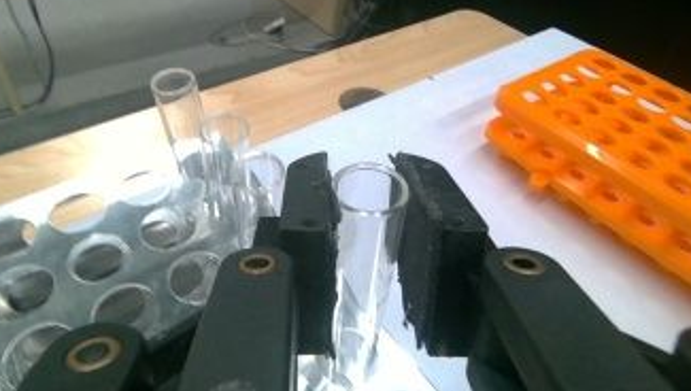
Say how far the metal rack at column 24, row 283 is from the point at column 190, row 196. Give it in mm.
58
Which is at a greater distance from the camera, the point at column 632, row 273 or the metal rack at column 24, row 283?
point at column 632, row 273
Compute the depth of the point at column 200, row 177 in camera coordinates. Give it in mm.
170
